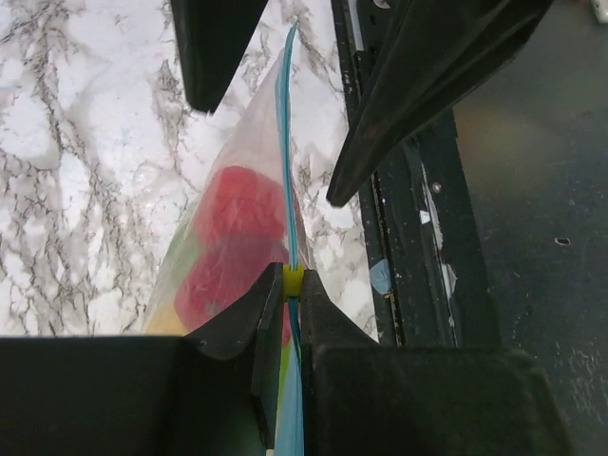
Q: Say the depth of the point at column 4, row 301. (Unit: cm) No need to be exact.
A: Depth: 31 cm.
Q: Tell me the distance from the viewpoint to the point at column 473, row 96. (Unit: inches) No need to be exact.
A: Around 20 in.
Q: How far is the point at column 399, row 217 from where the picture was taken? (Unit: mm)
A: About 437 mm.
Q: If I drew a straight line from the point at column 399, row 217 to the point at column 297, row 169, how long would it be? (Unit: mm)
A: ~132 mm
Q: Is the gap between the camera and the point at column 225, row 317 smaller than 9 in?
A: Yes
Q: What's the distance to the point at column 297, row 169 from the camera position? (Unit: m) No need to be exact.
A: Looks like 0.42 m.
